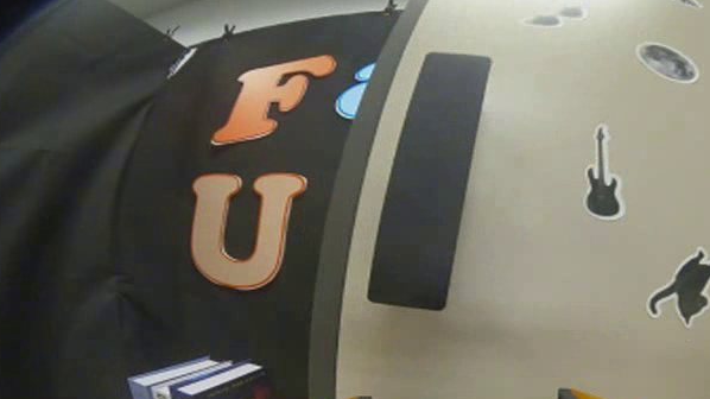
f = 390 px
(1) Estimate the camera's range to the spot at x=185, y=226. Answer in a sentence.
Solution: That's 0.933 m.
(2) Find the depth of the spot at x=176, y=140. Tell me briefly.
Solution: Depth: 1.041 m.
(3) Looking at this photo, what's the depth of the spot at x=137, y=236? Tell me briefly.
Solution: Roughly 1.008 m from the viewpoint.
